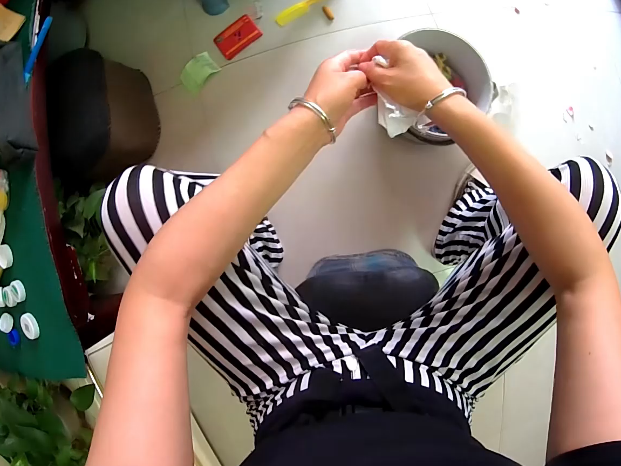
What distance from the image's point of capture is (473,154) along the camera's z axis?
28.2cm

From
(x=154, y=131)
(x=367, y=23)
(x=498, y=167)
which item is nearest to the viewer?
(x=498, y=167)

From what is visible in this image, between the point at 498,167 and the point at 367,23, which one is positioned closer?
the point at 498,167

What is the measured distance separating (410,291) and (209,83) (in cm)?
63.0

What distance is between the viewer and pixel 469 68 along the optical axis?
2.323ft

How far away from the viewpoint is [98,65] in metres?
0.506

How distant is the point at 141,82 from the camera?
0.683m

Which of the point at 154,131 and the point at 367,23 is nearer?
the point at 367,23

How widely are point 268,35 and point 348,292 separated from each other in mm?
596

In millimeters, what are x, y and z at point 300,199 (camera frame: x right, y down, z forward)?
(-21, -74, 734)

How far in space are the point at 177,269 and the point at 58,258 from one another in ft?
0.836

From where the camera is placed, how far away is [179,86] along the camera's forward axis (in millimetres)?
714

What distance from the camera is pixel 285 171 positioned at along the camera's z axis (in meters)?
0.307

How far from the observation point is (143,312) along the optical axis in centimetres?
24.0

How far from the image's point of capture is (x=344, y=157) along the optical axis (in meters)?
0.706

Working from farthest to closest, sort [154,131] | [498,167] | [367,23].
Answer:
[154,131]
[367,23]
[498,167]

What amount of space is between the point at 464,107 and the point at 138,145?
0.668 m

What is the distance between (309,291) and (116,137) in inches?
19.25

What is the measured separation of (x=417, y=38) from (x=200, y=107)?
1.959 feet

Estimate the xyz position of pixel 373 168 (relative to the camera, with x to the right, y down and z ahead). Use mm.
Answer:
(137, -139, 703)

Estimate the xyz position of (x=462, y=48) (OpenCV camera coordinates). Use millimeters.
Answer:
(414, -493, 725)

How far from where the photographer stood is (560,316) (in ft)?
0.779
